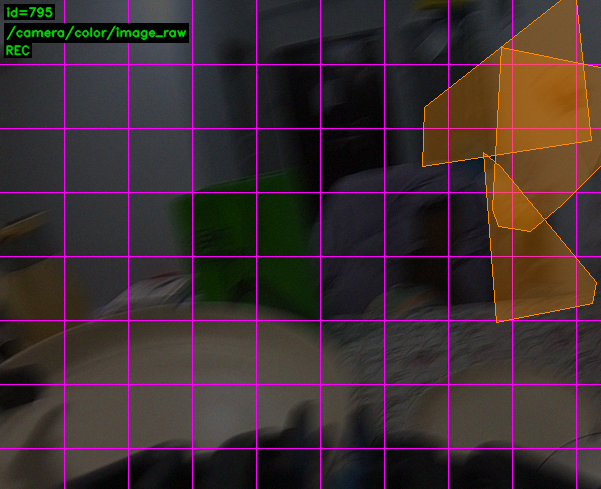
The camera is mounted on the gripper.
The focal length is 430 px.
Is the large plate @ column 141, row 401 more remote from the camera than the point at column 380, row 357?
no
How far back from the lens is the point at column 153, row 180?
2.98 meters
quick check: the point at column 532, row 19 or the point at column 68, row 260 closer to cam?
the point at column 532, row 19
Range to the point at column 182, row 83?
2.76 meters
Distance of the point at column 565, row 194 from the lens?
1.63 meters
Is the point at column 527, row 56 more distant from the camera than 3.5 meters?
no
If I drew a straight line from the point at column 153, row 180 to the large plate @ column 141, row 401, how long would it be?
3.01 meters
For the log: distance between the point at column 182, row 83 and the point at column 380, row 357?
2.67 meters
